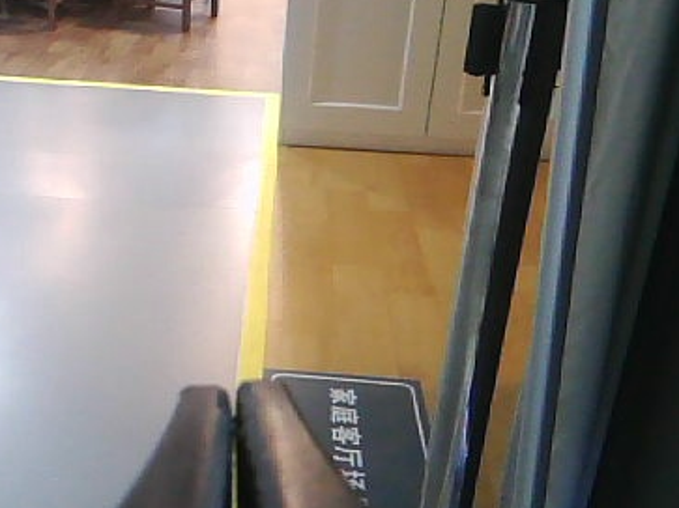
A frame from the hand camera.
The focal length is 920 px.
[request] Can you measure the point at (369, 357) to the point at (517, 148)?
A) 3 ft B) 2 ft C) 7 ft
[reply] A
